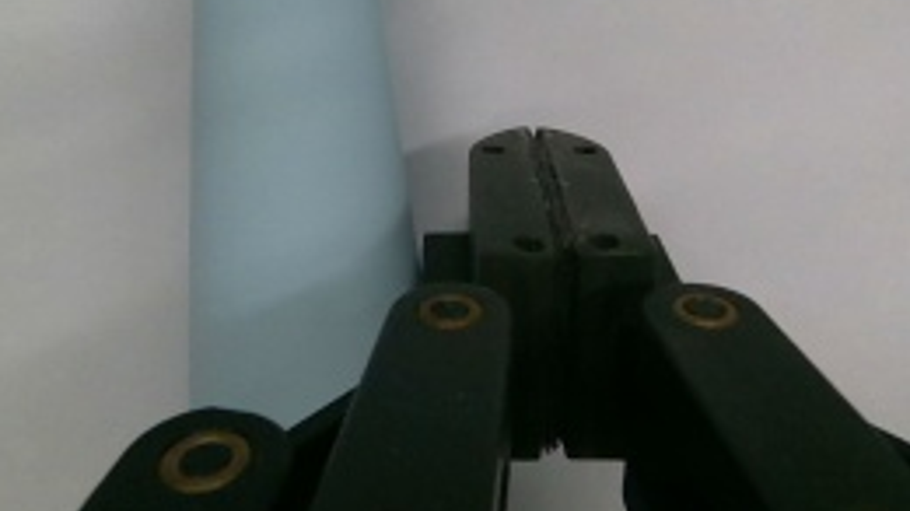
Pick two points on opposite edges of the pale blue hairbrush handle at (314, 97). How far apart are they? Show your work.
Physical size ~ 2.5 cm
Edges: (192, 101), (388, 95)
Size in pixels = sqrt((388 - 192)**2 + (101 - 95)**2) = 196 px
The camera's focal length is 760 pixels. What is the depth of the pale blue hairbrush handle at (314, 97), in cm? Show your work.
Depth = focal length * physical size / size in pixels = 760 * 2.5 / 196 = 9.7 cm
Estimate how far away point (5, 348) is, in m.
0.10
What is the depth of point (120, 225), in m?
0.11
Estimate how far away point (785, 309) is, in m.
0.12
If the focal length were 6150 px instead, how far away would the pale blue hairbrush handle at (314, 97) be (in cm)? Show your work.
Depth = focal length * physical size / size in pixels = 6150 * 2.5 / 196 = 78.4 cm
